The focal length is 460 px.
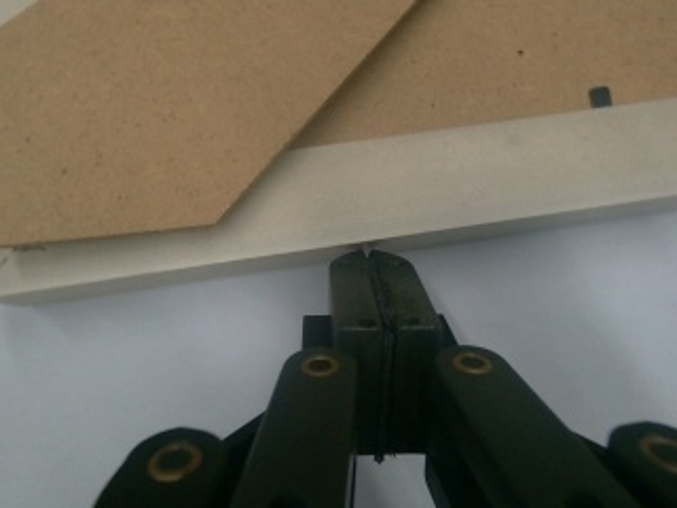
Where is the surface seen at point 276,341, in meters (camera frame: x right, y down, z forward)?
(-0.020, 0.029, 0.150)

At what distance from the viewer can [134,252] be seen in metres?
0.137

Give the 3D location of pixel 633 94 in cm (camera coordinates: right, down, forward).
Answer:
(10.4, -5.6, 16.3)

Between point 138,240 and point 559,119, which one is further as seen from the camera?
point 559,119

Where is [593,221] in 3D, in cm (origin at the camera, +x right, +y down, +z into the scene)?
(8.7, -1.1, 15.9)

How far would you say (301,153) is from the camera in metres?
0.152

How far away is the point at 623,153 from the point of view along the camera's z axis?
156 mm

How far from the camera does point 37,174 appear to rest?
0.125 meters

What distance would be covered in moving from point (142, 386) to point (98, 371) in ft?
0.053

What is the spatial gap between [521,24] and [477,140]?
46 mm

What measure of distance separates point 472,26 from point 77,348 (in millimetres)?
179

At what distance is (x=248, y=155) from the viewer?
0.132 m

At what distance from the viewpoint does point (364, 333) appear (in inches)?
2.98

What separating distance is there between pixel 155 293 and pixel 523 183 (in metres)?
0.130

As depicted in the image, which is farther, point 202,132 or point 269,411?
point 202,132

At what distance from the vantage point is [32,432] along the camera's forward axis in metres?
0.148

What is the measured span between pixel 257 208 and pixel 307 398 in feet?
0.288

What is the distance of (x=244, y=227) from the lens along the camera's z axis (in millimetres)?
138

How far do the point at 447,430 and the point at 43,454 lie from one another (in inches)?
5.68

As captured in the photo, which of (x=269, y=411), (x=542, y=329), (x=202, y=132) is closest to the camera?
(x=269, y=411)

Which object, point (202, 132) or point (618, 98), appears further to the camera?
point (618, 98)

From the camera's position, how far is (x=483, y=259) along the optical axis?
152mm

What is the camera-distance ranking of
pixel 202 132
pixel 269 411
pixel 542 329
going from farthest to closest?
1. pixel 542 329
2. pixel 202 132
3. pixel 269 411
